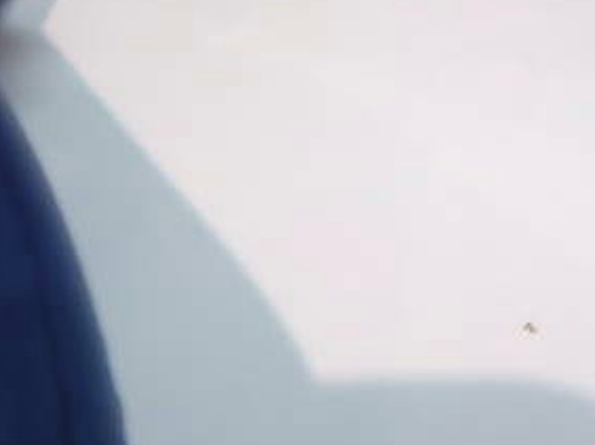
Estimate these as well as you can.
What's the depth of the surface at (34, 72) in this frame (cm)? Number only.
32.6
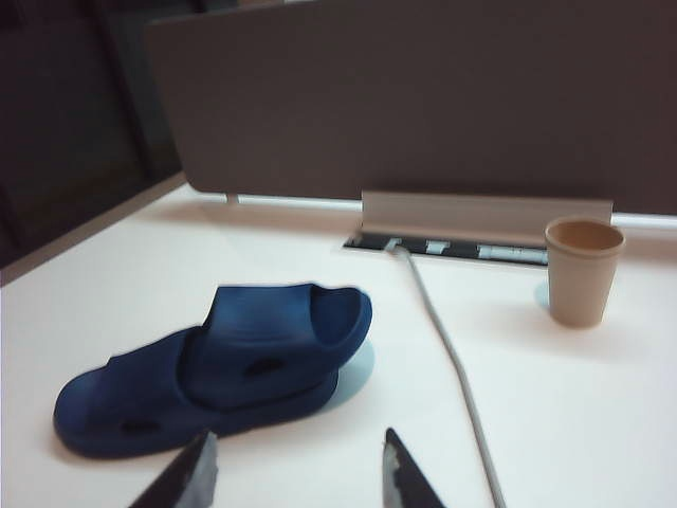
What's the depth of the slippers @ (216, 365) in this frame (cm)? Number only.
41.8
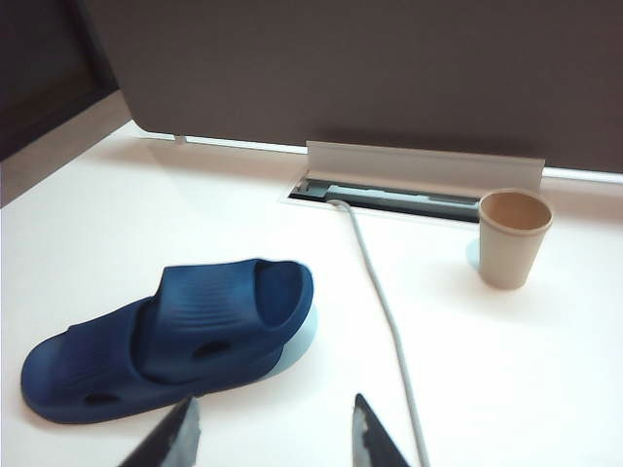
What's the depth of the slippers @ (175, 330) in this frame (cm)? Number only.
40.6
